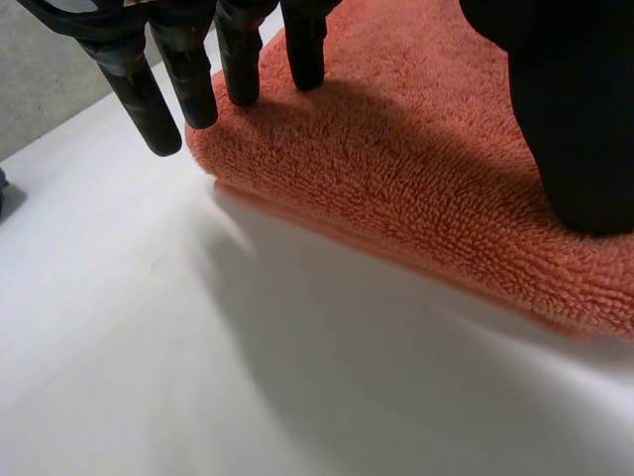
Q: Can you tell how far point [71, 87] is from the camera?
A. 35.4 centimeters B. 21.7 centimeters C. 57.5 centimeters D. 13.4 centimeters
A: C.
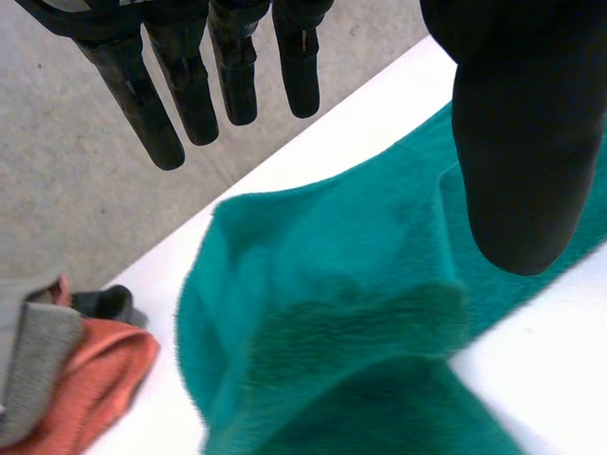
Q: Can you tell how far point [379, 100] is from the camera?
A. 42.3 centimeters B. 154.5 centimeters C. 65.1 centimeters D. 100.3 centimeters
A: C.
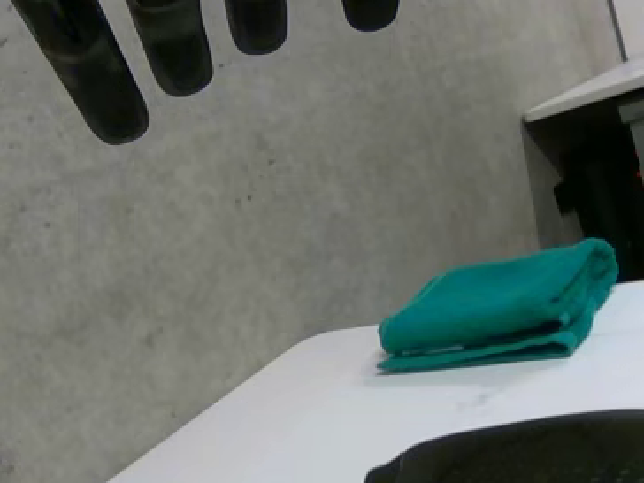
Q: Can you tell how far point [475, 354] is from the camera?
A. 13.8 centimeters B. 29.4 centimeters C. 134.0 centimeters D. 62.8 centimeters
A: D.
